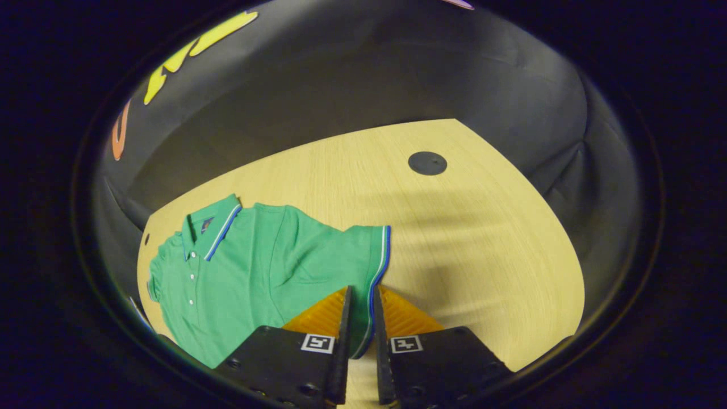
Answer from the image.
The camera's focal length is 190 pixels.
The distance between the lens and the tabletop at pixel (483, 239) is 15.2 centimetres.
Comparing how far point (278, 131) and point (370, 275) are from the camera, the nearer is point (370, 275).
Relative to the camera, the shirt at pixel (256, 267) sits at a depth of 16.8 centimetres.
